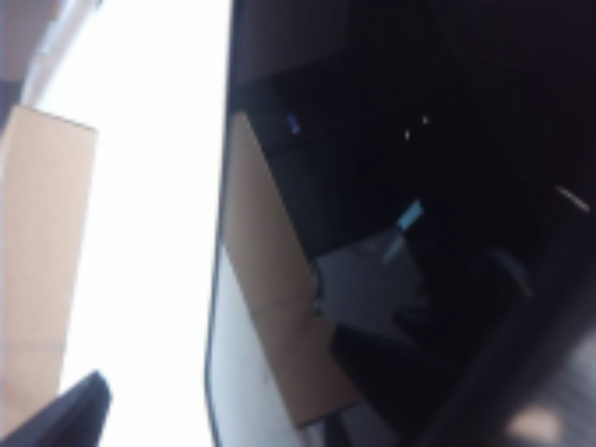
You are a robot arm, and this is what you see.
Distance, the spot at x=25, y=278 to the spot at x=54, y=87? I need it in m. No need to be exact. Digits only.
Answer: 0.44
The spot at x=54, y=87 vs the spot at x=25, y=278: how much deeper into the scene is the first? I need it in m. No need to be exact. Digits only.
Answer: 0.32
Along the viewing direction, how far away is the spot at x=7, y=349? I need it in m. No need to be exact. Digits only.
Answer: 0.31
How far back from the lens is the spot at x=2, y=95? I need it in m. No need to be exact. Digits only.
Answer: 0.93
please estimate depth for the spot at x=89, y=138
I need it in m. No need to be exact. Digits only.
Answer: 0.39
